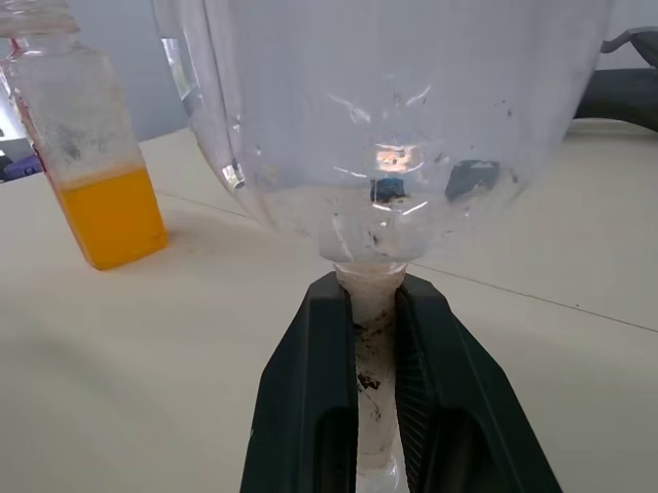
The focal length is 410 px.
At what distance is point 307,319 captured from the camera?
71mm

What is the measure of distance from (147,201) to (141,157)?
0.101 feet

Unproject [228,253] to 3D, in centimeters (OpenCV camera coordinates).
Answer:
(-6.8, 0.5, 28.5)

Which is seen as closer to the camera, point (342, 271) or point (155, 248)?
point (342, 271)

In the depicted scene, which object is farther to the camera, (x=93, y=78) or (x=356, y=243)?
(x=93, y=78)

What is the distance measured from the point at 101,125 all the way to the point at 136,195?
0.050m

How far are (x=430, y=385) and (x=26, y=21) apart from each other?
275 mm

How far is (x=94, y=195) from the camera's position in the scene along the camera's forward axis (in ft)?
0.862

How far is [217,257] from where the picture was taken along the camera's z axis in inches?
11.09

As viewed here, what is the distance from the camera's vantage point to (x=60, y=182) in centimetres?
24.9

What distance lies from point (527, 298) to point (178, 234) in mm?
251

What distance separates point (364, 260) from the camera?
76 mm

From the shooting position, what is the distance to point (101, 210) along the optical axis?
268 mm

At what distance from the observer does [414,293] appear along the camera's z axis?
78 mm

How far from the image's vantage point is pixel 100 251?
10.89 inches

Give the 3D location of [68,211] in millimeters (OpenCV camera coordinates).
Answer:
(-166, -23, 259)

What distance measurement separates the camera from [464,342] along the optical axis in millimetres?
68

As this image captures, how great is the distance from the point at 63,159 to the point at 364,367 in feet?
0.805

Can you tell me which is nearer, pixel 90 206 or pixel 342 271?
pixel 342 271

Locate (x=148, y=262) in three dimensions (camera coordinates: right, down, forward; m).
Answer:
(-0.126, 0.011, 0.289)

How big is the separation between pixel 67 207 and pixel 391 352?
253 mm
